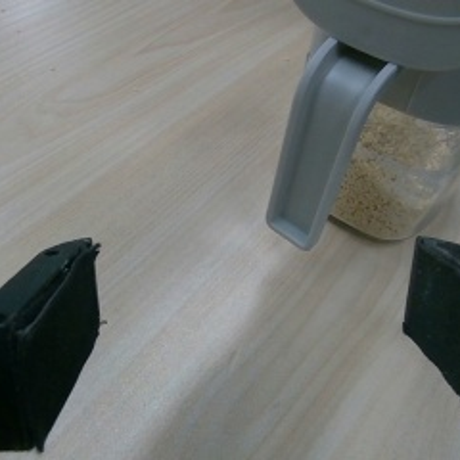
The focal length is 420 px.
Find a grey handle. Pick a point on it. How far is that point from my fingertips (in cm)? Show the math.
Where the fingertips would meet: at (255, 257), depth ≈ 11.4 cm
Grey handle: at (345, 77), depth ≈ 12.0 cm
Ahead = object depth - fingertip depth = 12.0 - 11.4 = 0.6 cm
Right of the fingertips ≈ 2.7 cm
Down from the fingertips ≈ -5.2 cm
Total distance = sqrt(ahead^2 + right^2 + down^2) = sqrt(0.6^2 + 2.7^2 + (-5.2)^2) = 5.9 cm
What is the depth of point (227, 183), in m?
0.212
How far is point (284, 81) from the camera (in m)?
0.270
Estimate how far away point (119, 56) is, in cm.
28.2
